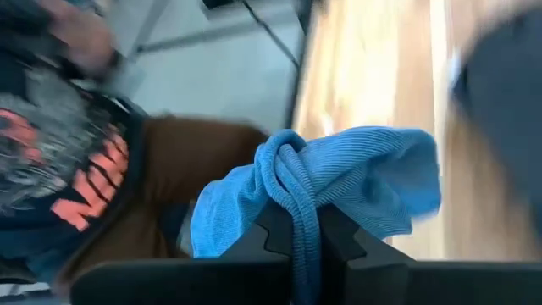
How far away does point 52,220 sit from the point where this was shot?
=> Around 0.485 metres.
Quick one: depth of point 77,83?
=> Around 0.544 metres.
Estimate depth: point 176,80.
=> Around 1.865 metres.
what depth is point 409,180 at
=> Around 0.116 metres.
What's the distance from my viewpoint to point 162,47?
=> Around 2.137 metres.
